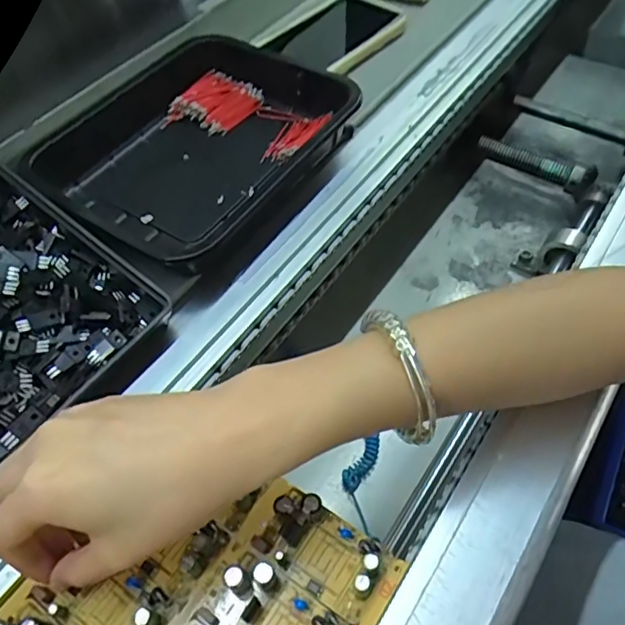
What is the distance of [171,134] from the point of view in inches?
17.61

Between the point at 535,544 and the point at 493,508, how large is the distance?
0.078 feet

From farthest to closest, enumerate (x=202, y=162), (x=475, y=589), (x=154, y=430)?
(x=202, y=162) → (x=475, y=589) → (x=154, y=430)

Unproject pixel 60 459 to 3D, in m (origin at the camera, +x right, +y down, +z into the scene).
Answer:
(-0.096, 0.056, 0.214)

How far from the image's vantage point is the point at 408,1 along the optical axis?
57.8 centimetres

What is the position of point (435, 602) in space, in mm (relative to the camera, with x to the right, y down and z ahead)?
(55, 130, 252)

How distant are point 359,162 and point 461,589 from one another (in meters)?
0.292

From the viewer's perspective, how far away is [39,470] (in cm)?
21.2

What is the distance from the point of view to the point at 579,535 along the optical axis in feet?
1.516

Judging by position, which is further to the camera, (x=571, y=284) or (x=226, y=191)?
(x=226, y=191)

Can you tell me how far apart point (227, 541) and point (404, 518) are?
12.7 centimetres

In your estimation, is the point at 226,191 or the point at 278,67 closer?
the point at 226,191

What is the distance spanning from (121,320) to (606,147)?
0.562 meters

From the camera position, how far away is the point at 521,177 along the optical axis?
58.7 cm

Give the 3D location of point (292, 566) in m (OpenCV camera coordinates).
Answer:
(-0.009, 0.123, 0.272)

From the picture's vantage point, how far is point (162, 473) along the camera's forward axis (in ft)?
0.705

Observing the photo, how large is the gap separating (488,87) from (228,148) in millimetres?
273

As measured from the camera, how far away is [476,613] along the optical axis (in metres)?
0.249

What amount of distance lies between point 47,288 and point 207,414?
0.152 meters

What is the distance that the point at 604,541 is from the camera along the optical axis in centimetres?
46.7

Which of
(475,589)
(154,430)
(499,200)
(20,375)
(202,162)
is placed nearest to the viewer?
(154,430)

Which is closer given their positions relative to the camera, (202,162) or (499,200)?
(202,162)

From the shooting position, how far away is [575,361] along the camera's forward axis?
26.8cm
